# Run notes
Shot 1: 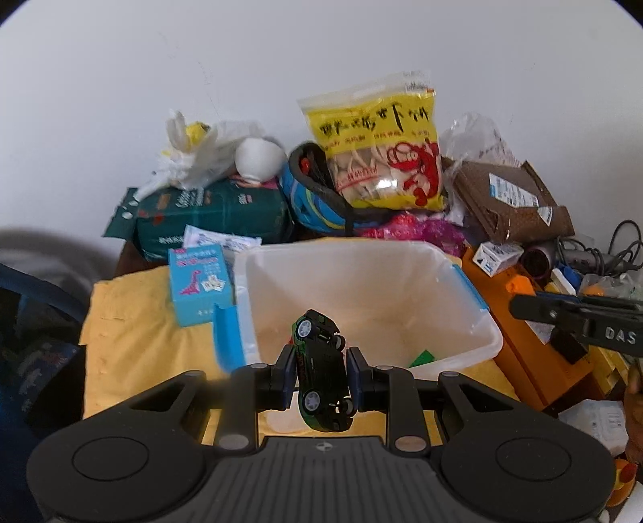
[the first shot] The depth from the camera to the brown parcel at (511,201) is 475 millimeters.
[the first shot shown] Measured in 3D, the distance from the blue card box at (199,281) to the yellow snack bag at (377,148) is 384 millimeters.
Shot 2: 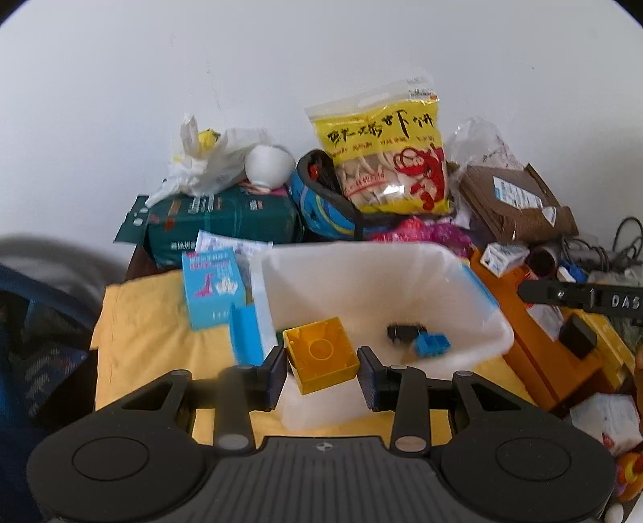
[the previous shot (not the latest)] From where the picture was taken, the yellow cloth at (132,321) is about 339 millimeters away.
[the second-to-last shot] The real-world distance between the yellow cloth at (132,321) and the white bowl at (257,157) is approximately 336 millimeters.
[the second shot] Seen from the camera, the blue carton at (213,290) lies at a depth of 370 millimeters.
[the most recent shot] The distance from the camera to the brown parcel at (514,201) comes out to 481 millimeters.
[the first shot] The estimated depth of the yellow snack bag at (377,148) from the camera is 502 millimeters.
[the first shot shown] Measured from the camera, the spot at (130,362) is 304 millimeters away.
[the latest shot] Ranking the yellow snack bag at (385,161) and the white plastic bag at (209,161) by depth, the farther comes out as the yellow snack bag.
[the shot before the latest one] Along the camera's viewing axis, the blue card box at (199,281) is 368 millimeters out.
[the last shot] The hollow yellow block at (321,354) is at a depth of 143 millimeters.
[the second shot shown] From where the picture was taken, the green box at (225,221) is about 466 millimeters away.
